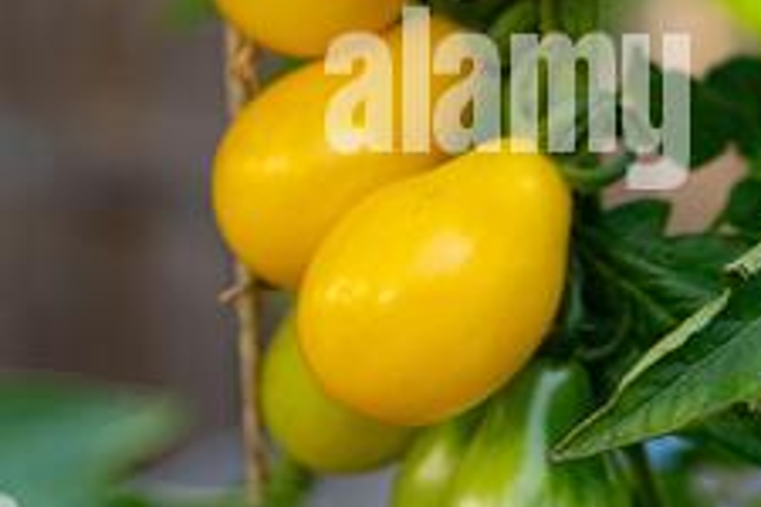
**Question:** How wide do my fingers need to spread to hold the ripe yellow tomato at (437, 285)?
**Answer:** 1.3 inches

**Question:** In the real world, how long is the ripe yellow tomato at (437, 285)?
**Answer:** 1.8 inches

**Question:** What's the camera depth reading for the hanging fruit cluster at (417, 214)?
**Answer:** 21.4 inches

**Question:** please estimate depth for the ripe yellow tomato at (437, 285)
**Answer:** 21.2 inches

